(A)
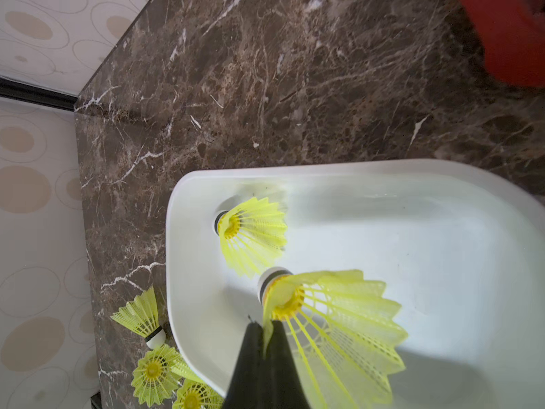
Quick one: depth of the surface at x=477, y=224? roughly 13.3 cm
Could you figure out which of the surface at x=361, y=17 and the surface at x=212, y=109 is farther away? the surface at x=212, y=109
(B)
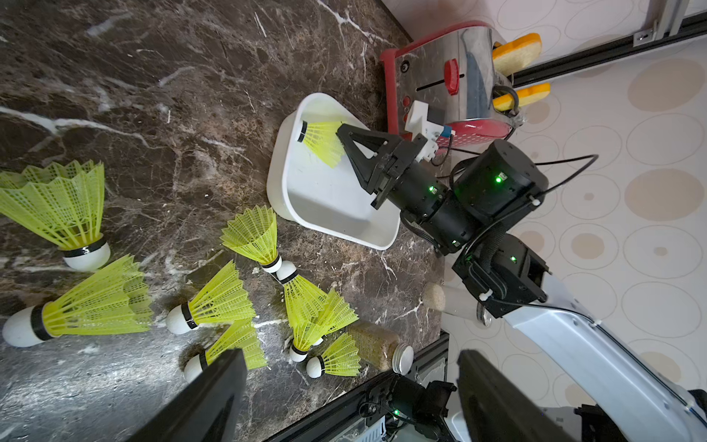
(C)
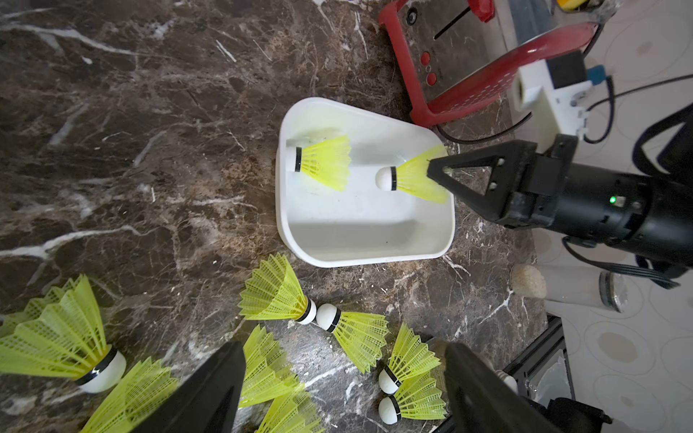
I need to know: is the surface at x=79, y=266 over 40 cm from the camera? no
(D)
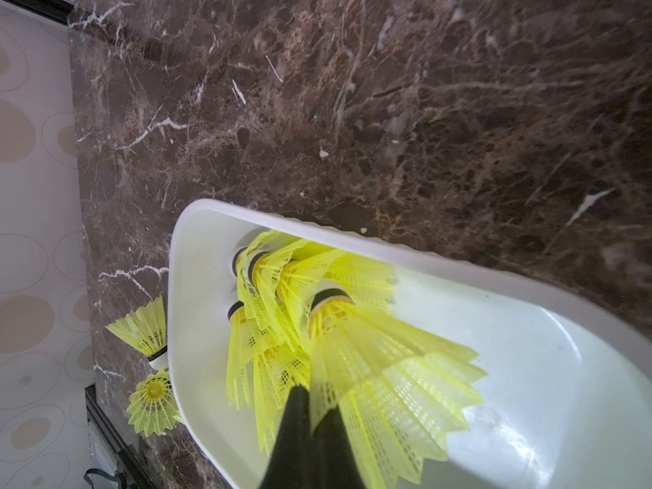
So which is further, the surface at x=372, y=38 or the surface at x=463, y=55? the surface at x=372, y=38
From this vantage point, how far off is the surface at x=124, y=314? roughly 42.6 cm
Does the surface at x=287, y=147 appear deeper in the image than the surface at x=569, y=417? yes
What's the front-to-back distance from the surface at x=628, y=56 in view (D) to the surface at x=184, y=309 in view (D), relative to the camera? roughly 10.0 cm
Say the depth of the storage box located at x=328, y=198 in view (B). roughly 40.7 cm
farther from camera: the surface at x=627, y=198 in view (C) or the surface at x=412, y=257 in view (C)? the surface at x=412, y=257 in view (C)
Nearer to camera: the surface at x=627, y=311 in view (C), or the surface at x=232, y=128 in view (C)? the surface at x=232, y=128 in view (C)
